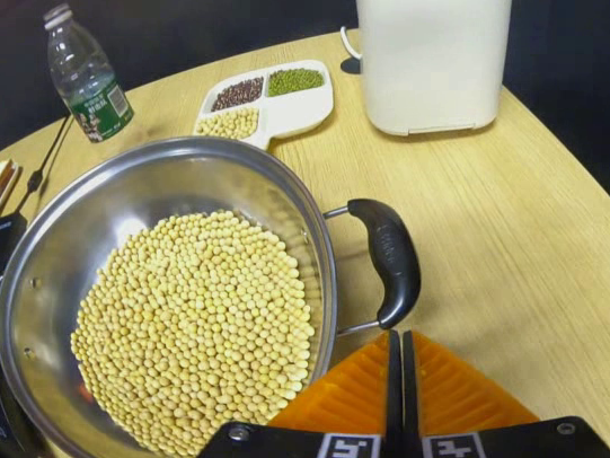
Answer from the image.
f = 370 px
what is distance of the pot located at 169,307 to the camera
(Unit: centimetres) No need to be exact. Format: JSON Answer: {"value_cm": 24}
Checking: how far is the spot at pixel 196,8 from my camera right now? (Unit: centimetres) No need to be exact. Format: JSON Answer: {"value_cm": 48}
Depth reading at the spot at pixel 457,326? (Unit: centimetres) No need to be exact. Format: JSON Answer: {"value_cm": 19}
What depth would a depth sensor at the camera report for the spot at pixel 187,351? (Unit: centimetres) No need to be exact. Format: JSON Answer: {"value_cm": 21}
